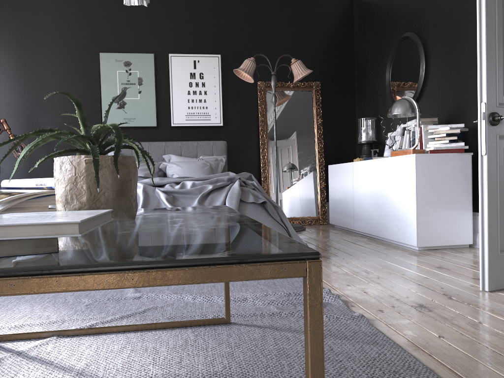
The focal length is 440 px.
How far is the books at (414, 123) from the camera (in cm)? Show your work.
Edges: (401, 124), (437, 120)
True span ≈ 38.6 cm
Span in the image = √((437 - 401)² + (124 - 120)²) = 36 px
Distance = focal length · true span / span in the image = 440 · 38.6 / 36 = 471.8 cm
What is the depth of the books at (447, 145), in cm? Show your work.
Edges: (427, 146), (464, 144)
True span ≈ 35.8 cm
Span in the image = √((464 - 427)² + (146 - 144)²) = 37 px
Distance = focal length · true span / span in the image = 440 · 35.8 / 37 = 425.7 cm
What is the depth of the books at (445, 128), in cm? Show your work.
Edges: (429, 132), (467, 128)
True span ≈ 36.6 cm
Span in the image = √((467 - 429)² + (132 - 128)²) = 38 px
Distance = focal length · true span / span in the image = 440 · 36.6 / 38 = 423.8 cm
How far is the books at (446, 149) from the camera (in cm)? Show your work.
Edges: (425, 149), (467, 148)
True span ≈ 39.7 cm
Span in the image = √((467 - 425)² + (149 - 148)²) = 42 px
Distance = focal length · true span / span in the image = 440 · 39.7 / 42 = 415.9 cm
